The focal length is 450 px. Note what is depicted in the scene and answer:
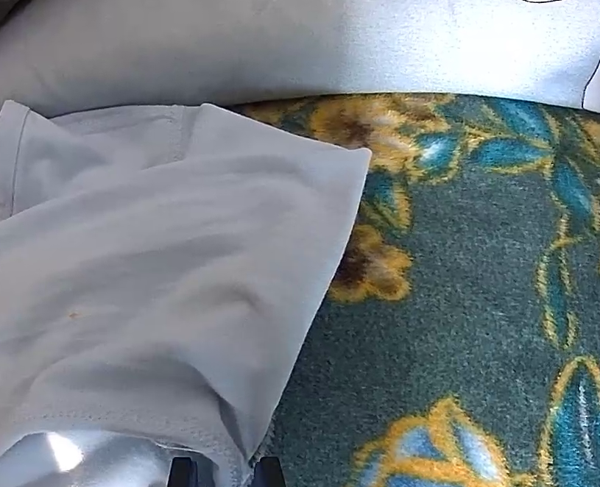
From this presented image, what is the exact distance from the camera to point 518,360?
0.13 meters

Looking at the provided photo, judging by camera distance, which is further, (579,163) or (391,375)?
(579,163)

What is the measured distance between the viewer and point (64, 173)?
0.17m

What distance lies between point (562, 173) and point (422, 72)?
67 millimetres

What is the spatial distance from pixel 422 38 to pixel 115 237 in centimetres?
13.8

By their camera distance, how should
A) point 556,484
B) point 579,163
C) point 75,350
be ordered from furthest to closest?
point 579,163
point 75,350
point 556,484

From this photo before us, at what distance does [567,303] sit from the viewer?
5.45 inches

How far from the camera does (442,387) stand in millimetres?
131

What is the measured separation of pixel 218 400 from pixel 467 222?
0.10 m

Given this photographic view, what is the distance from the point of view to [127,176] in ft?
0.54

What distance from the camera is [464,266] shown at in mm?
149

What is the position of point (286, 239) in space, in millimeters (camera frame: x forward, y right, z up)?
(146, -4, 1)

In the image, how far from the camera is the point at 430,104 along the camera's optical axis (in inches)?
7.11

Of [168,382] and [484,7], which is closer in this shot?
[168,382]

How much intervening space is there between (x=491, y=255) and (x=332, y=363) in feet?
0.22

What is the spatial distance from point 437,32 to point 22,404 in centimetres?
20.8

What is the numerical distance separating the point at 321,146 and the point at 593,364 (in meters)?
0.12

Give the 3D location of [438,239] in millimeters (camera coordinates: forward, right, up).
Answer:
(154, 48, 3)

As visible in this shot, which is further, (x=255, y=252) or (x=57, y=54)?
(x=57, y=54)

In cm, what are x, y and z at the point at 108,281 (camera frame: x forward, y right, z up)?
(14.6, -6.5, -1.1)

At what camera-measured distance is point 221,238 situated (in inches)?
5.78

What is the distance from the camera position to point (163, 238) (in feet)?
0.49

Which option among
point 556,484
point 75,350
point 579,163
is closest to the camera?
point 556,484
